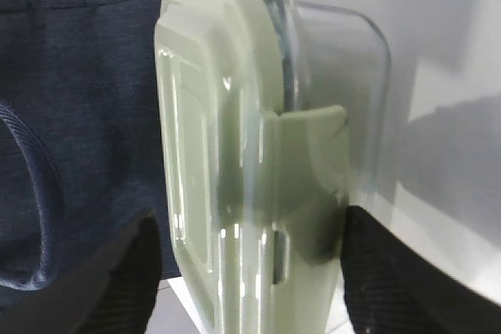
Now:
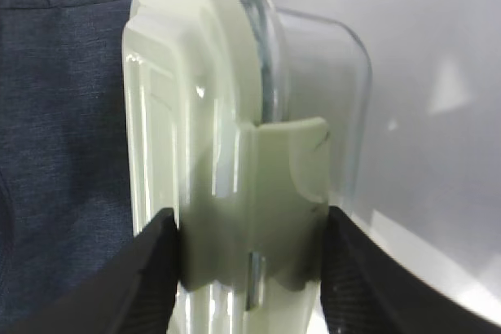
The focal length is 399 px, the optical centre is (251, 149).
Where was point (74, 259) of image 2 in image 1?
[114, 234]
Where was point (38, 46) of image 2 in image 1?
[77, 42]
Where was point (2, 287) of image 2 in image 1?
[55, 256]
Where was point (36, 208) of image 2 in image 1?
[80, 189]
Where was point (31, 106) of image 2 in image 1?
[72, 97]
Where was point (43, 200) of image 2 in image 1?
[86, 181]
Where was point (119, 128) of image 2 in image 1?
[150, 116]
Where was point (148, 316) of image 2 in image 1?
on the gripper
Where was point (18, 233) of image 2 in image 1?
[65, 210]
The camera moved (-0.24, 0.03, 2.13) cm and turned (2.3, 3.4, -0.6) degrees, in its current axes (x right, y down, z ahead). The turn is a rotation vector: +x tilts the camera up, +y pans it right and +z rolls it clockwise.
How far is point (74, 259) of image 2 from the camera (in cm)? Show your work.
Match in image 1: (114, 234)
Lens distortion: small
Without the rotation = (114, 234) rotated by (-2.3, -3.4, 0.6) degrees = (84, 251)
Disparity in x = 84 − 74 = 10 px
Pixels from centre = 84 − 251 = -167 px
Depth = (focal length × move right − pixels from centre × move ahead) ÷ disparity = (399 × (-0.24) − (-167) × 2.13) ÷ 10 = (-95.76 − (-355.71)) ÷ 10 = 259.95 ÷ 10 = 26.0 cm
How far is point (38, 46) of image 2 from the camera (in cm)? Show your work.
Match in image 1: (77, 42)
Lens distortion: small
Without the rotation = (77, 42) rotated by (-2.3, -3.4, 0.6) degrees = (51, 54)
Disparity in x = 51 − 38 = 13 px
Pixels from centre = 51 − 251 = -200 px
Depth = (focal length × move right − pixels from centre × move ahead) ÷ disparity = (399 × (-0.24) − (-200) × 2.13) ÷ 13 = (-95.76 − (-426)) ÷ 13 = 330.24 ÷ 13 = 25.4 cm
